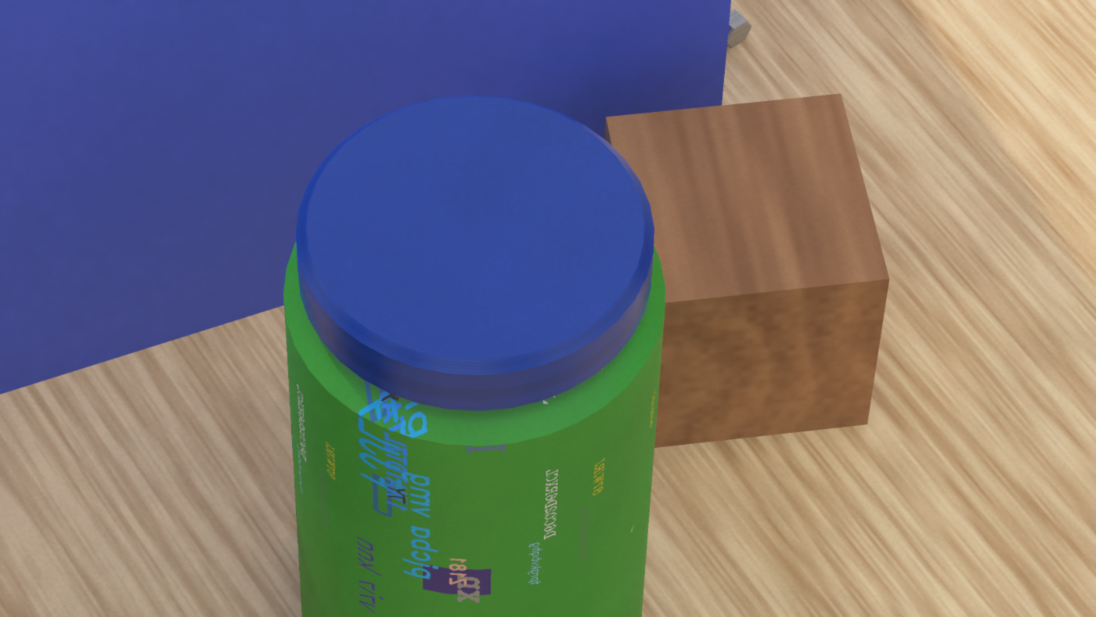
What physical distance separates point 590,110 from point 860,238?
0.080 metres

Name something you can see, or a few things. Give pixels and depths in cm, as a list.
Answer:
- jar (474, 368): 67.2 cm

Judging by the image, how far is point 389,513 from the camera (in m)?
0.708

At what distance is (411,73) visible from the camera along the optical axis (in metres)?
0.821

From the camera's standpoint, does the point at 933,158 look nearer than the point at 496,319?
No

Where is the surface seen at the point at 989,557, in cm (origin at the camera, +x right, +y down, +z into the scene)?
(9.9, 5.6, 82.8)

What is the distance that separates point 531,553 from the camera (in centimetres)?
71.6

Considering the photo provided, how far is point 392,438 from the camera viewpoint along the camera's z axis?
2.257ft

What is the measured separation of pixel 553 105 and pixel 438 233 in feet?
0.544

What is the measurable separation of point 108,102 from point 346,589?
0.403 ft

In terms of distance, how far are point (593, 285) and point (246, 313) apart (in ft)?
0.647

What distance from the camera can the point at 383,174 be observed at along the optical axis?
27.47 inches

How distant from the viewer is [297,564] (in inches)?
32.38

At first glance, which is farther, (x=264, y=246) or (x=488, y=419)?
(x=264, y=246)

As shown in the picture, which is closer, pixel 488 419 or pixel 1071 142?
pixel 488 419

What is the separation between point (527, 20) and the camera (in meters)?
0.823

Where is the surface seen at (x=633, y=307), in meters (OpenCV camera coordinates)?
(0.016, 0.000, 0.685)

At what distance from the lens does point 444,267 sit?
68.4 centimetres
